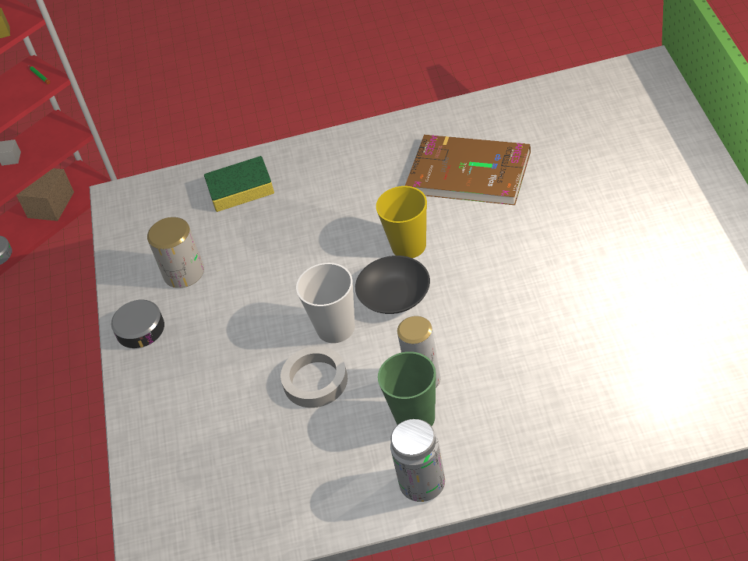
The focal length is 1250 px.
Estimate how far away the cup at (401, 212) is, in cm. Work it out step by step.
Physical size ≈ 11.7 cm
Edge pixels: (401, 186), (401, 255)
Size in the image = 255 - 186 = 69 px
Depth = focal length * physical size / size in the image = 1250 * 11.7 / 69 = 212.0 cm
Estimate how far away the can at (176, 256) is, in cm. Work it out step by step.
Physical size ≈ 12.4 cm
Edge pixels: (163, 219), (187, 286)
Size in the image = sqrt((187 - 163)^2 + (286 - 219)^2) = 71 px
Depth = focal length * physical size / size in the image = 1250 * 12.4 / 71 = 218.3 cm
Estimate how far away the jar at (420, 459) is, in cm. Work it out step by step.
Physical size ≈ 6.7 cm
Edge pixels: (394, 465), (440, 455)
Size in the image = sqrt((440 - 394)^2 + (465 - 455)^2) = 47 px
Depth = focal length * physical size / size in the image = 1250 * 6.7 / 47 = 178.2 cm
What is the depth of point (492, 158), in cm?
225.2
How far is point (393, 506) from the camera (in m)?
1.829
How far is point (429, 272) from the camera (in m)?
2.121
